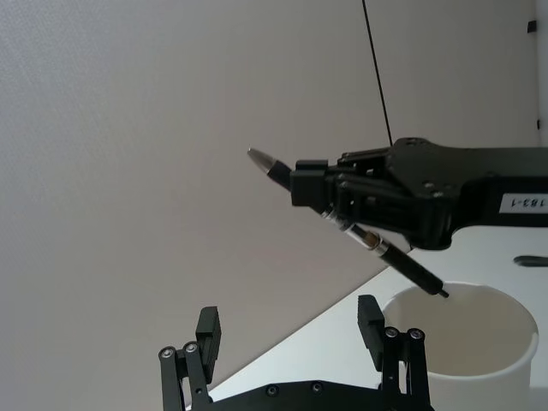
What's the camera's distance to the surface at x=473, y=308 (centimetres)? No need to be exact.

23 cm

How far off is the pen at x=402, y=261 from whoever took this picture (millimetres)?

192 mm

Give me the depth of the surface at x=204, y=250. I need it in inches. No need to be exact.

14 in

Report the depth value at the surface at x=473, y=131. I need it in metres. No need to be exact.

0.55 m

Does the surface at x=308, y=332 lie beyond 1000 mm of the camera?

No

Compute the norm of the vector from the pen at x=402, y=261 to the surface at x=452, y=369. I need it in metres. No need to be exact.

0.12 m

